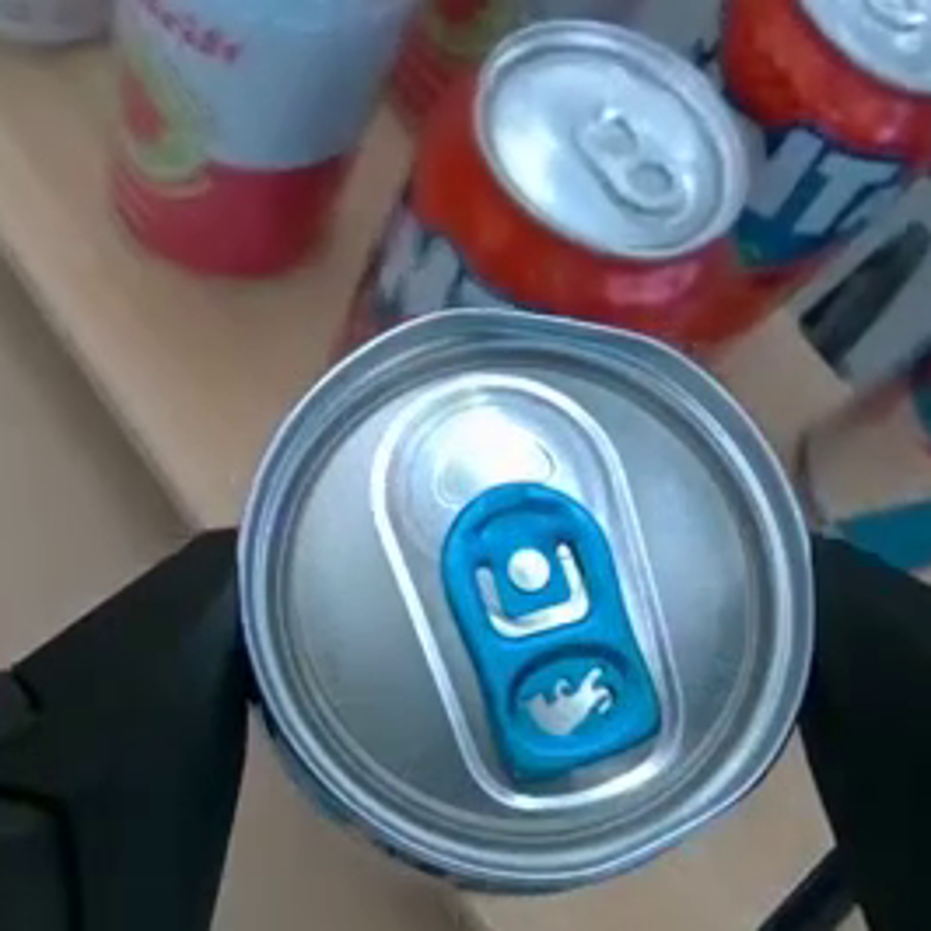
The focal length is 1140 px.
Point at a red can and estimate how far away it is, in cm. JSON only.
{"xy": [579, 176], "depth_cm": 20.9}
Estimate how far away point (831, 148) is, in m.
0.256
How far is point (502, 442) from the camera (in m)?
0.105
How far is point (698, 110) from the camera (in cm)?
22.5
